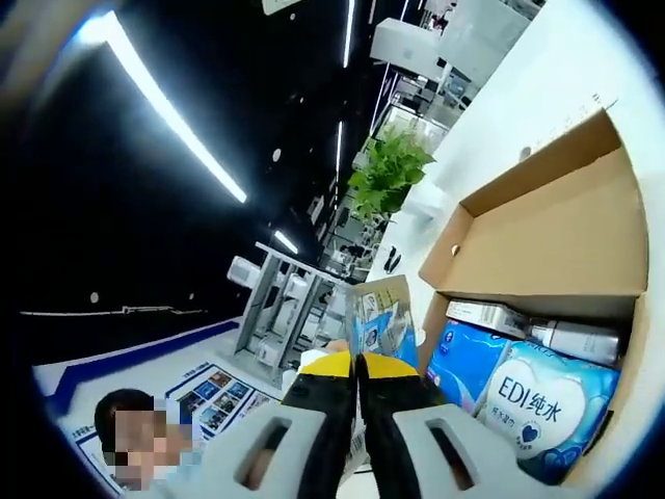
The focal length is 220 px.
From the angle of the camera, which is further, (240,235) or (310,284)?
(240,235)

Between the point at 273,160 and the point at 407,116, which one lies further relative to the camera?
the point at 407,116

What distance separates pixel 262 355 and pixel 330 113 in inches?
172.19

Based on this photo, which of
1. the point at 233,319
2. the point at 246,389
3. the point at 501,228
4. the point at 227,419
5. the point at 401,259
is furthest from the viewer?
the point at 233,319

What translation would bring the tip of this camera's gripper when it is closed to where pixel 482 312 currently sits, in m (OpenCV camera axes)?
(0.142, 0.013, 0.087)

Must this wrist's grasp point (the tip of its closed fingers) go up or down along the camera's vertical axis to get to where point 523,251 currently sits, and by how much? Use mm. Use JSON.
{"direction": "up", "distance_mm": 58}

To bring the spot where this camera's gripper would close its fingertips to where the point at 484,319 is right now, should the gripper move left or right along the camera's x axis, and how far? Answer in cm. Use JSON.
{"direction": "right", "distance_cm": 14.0}

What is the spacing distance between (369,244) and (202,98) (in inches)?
178.06

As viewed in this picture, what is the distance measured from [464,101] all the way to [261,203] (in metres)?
3.743

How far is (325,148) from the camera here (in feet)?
14.299

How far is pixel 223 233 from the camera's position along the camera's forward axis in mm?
2684

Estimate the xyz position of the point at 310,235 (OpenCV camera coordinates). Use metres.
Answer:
(-0.946, -0.431, 5.089)

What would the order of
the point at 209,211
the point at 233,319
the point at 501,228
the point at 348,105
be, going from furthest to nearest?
1. the point at 348,105
2. the point at 233,319
3. the point at 209,211
4. the point at 501,228

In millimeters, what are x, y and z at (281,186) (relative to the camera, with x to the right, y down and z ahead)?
(-1222, -1185, 3598)

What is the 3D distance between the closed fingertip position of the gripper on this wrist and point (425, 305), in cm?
44.8

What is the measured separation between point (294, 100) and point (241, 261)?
240.8cm

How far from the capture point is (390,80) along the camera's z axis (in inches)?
160.25

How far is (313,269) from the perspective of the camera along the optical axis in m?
2.328

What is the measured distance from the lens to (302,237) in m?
5.031

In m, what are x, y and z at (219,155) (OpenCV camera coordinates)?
(-1.439, -1.084, 1.918)

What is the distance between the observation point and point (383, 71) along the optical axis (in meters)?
3.967

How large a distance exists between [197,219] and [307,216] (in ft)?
10.228

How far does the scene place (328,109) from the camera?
3.604 meters

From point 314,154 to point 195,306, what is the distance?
138.66 inches

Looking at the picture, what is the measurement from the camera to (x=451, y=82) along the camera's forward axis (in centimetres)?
260.3

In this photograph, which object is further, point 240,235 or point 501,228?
point 240,235

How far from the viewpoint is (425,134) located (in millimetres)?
4354
